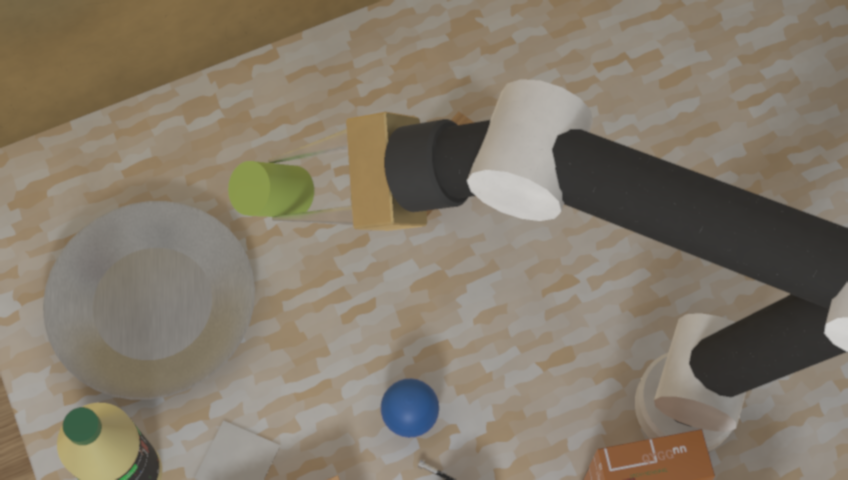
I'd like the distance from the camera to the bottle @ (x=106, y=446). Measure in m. 1.13 meters
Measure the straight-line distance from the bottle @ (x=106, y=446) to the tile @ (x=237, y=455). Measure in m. 0.18 meters
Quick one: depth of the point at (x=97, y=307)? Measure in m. 1.34 meters
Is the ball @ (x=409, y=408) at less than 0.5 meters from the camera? no
